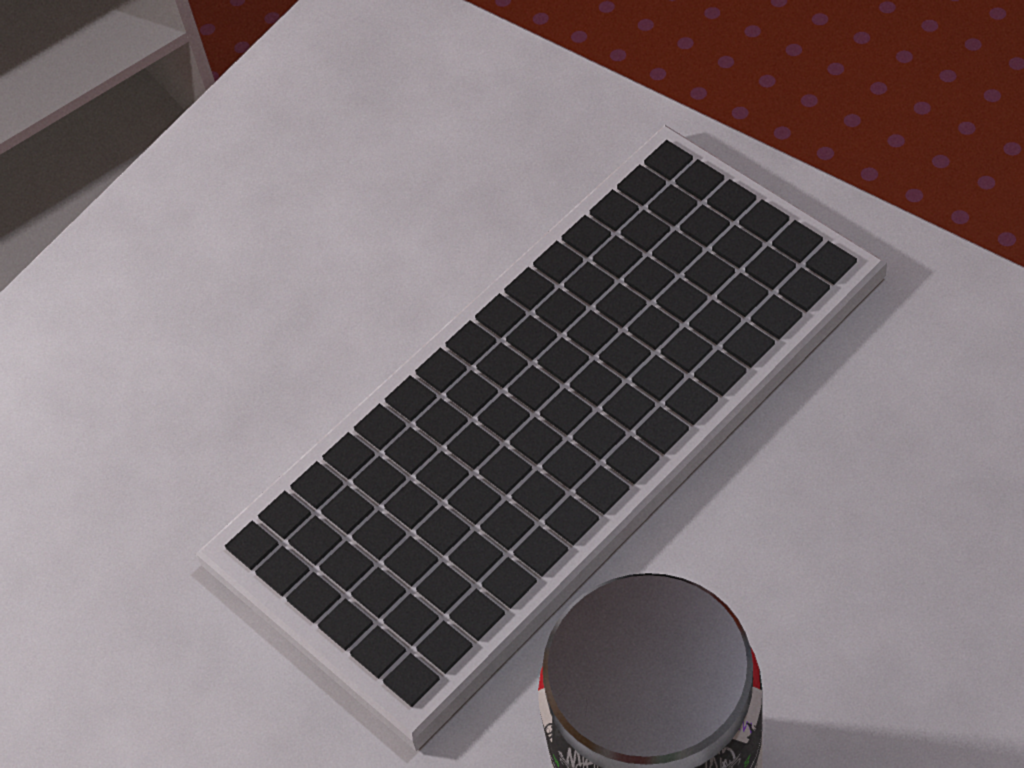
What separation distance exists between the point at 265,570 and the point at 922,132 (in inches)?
51.40

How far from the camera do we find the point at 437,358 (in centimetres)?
88.4

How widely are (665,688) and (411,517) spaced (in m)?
0.196

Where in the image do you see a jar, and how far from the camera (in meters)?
(650, 680), 0.676 meters

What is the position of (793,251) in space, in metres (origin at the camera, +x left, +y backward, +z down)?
(-0.125, -0.896, -0.059)

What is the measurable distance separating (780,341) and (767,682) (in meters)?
0.156

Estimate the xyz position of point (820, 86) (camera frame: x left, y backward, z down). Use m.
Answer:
(-0.312, -2.038, -0.301)

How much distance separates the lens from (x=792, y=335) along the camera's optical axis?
2.871 feet

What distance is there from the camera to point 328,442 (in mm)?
869

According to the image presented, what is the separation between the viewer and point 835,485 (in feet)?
2.781

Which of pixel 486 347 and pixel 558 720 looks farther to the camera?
pixel 486 347

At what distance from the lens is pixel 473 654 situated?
806mm

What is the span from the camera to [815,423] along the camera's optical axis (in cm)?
86.5

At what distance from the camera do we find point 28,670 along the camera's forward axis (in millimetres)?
838

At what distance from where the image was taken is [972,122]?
199.2 centimetres

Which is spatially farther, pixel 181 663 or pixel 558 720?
pixel 181 663

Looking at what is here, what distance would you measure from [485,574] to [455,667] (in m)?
0.043

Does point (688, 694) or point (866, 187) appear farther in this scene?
point (866, 187)
